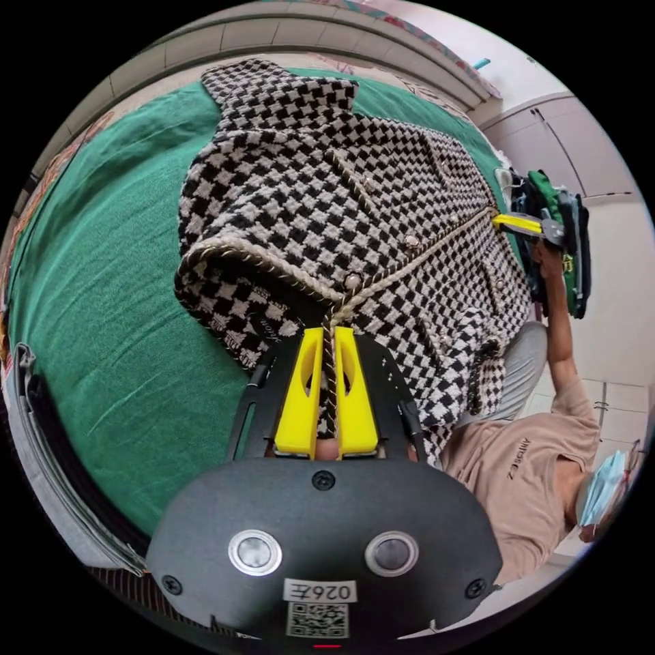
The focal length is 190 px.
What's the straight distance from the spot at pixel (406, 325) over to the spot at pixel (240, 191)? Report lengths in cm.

27.7 centimeters

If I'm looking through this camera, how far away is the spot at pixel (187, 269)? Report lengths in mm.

137 millimeters

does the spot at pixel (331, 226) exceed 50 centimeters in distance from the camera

no

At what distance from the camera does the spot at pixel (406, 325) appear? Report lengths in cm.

26.7 centimeters

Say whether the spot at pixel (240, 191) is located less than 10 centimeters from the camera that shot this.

no

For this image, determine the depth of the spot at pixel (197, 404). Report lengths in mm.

191 millimeters

